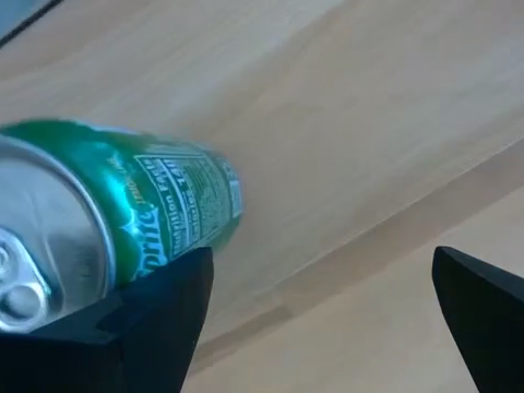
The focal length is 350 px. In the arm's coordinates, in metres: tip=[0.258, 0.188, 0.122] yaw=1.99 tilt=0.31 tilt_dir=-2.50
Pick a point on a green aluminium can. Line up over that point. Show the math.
Green aluminium can: at (78, 202)
Where the gripper would land: (316, 226)
Offset right in the picture ≈ -0.062 m
Offset up in the picture ≈ 0.020 m
Picture right, in the arm's axes = (cos(yaw), sin(yaw)) = (cos(1.99), sin(1.99)) = (-0.407, 0.913)
Picture up, in the arm's axes = (-sin(yaw), cos(yaw)) = (-0.913, -0.407)
Move = offset right * picture right + offset up * picture up = -0.062 * (-0.407, 0.913) + 0.020 * (-0.913, -0.407) = (0.007, -0.065) m
New position = tip + move = (0.258, 0.188) + (0.007, -0.065) = (0.265, 0.123) m
Length of the move = sqrt(0.007^2 + (-0.065)^2) = 0.065 m
Lined up before moving (within 0.02 m)? 0.065 >= 0.02, so no
